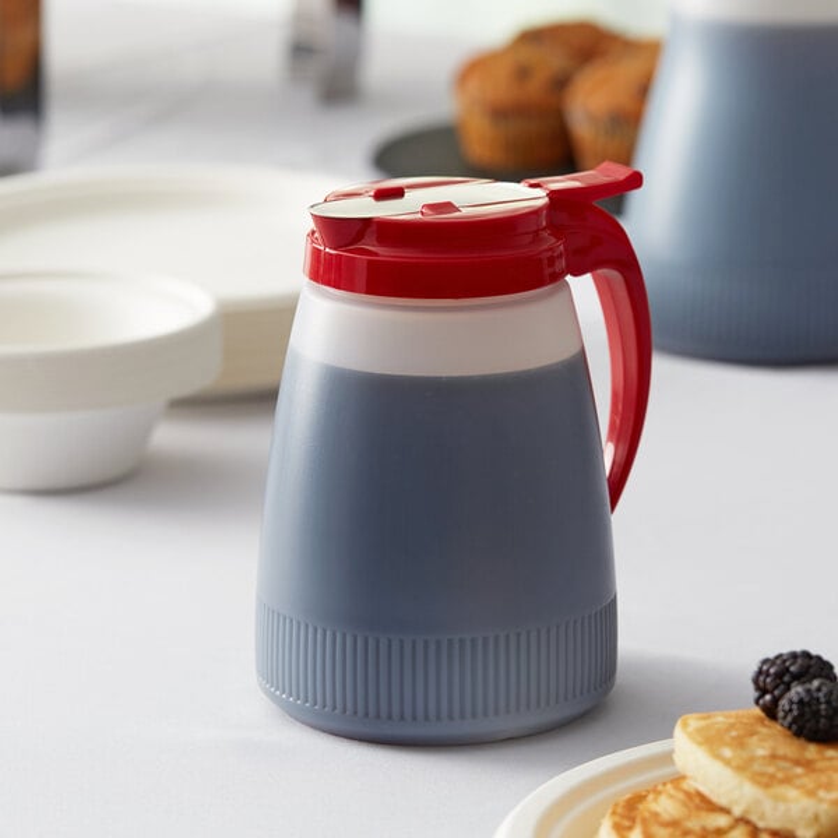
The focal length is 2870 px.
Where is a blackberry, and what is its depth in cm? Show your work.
Position in the image: (787, 676)
Opposite edges: (754, 694), (823, 658)
Size in the image = √((823 - 754)² + (694 - 658)²) = 78 px
Actual size ≈ 2.1 cm
Depth = focal length × actual size / size in the image = 2870 × 2.1 / 78 = 77.3 cm
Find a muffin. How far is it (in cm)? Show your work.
Position in the image: (514, 108)
Opposite edges: (496, 171), (530, 45)
Size in the image = √((530 - 496)² + (171 - 45)²) = 131 px
Actual size ≈ 7.2 cm
Depth = focal length × actual size / size in the image = 2870 × 7.2 / 131 = 157.7 cm
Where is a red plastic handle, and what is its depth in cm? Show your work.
Position in the image: (615, 300)
Opposite edges: (587, 172), (615, 504)
Size in the image = √((615 - 587)² + (504 - 172)²) = 333 px
Actual size ≈ 10.2 cm
Depth = focal length × actual size / size in the image = 2870 × 10.2 / 333 = 87.9 cm
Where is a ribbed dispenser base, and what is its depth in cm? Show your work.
Position in the image: (437, 678)
Opposite edges: (259, 680), (613, 678)
Size in the image = √((613 - 259)² + (680 - 678)²) = 354 px
Actual size ≈ 10.4 cm
Depth = focal length × actual size / size in the image = 2870 × 10.4 / 354 = 84.3 cm
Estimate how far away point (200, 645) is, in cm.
93.1
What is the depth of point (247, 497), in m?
1.086
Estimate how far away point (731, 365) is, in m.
1.268
